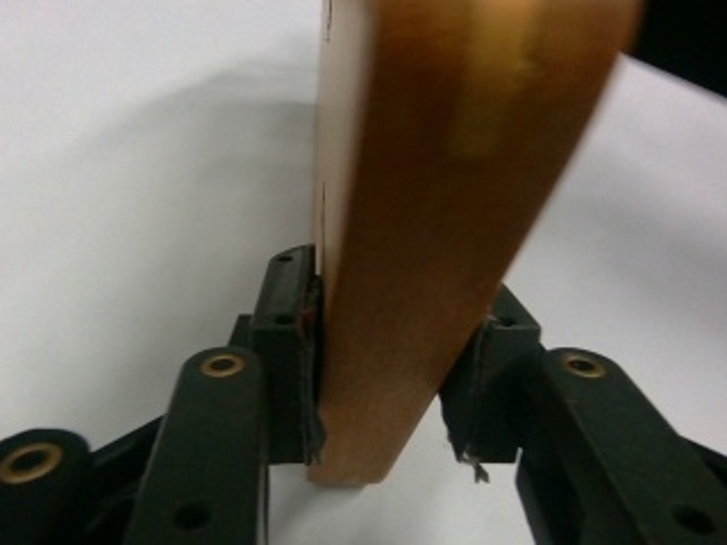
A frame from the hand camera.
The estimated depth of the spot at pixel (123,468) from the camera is 6.4 cm.
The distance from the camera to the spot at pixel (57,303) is 14.0 cm.
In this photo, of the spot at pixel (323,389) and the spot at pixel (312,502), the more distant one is the spot at pixel (312,502).
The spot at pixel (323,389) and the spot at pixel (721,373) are 16.3 cm apart.
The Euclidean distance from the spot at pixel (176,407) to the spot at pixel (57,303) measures 10.3 cm.
